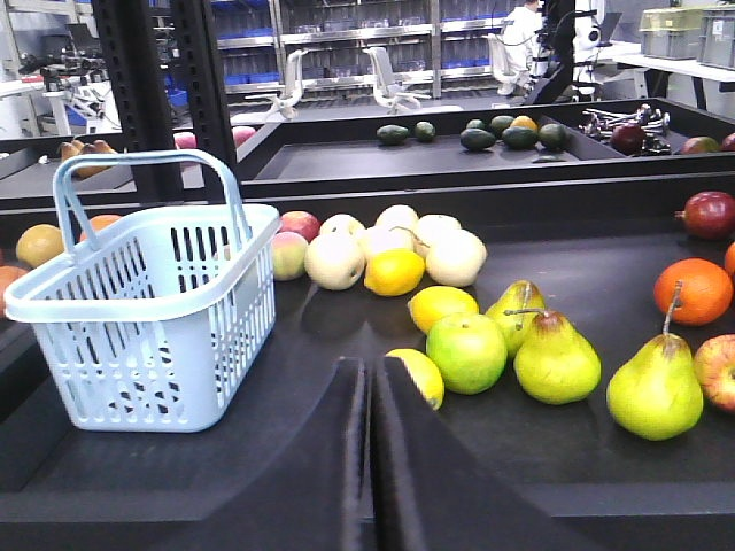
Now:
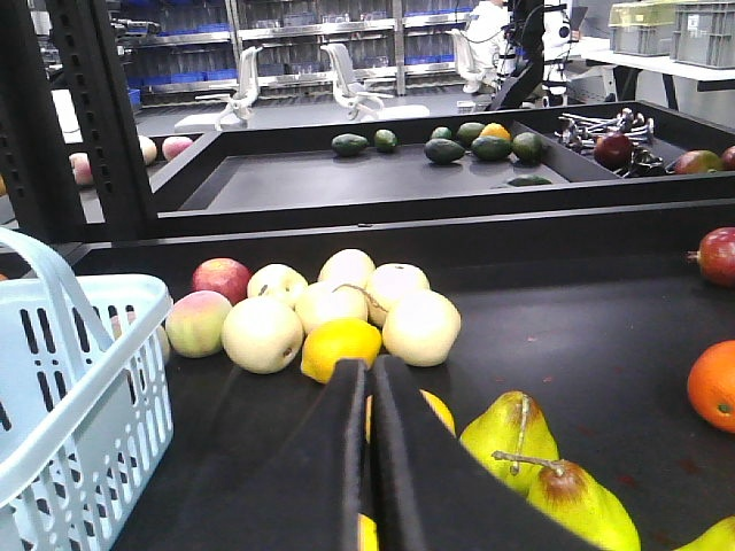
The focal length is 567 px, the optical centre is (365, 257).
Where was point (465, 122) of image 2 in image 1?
[497, 115]
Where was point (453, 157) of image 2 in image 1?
[485, 145]
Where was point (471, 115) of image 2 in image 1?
[502, 109]
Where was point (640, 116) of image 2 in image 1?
[657, 111]
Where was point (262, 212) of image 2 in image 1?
[325, 181]
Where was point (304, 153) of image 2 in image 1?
[352, 142]
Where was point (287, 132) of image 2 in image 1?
[337, 123]
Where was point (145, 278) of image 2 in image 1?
[261, 205]
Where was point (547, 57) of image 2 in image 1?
[577, 60]
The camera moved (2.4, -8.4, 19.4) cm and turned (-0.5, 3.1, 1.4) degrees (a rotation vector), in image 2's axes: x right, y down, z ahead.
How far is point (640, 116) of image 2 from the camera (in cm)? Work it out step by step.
Same point in image 1: (657, 111)
Lens distortion: small
Corrected for the turn = (657, 111) rotated by (0.5, -3.1, -1.4) degrees = (616, 103)
Shift in x = 616 - 640 = -24 px
Pixels from centre = 616 - 365 = 251 px
Depth = (focal length * move right - pixels from centre * move ahead) / shift = (567 * 2.4 - 251 * 19.4) / (-24) = (1360.8 - 4869.4) / (-24) = -3508.6 / (-24) = 146.2 cm
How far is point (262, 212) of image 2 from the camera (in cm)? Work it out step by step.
Same point in image 1: (325, 181)
Lens distortion: small
Corrected for the turn = (325, 181) rotated by (0.5, -3.1, -1.4) degrees = (292, 177)
Shift in y = 177 - 212 = -35 px
Pixels from centre = 177 - 257 = -80 px
Depth = (focal length * move down - pixels from centre * move ahead) / shift = (567 * (-8.4) - (-80) * 19.4) / (-35) = (-4762.8 - (-1552)) / (-35) = -3210.8 / (-35) = 91.7 cm
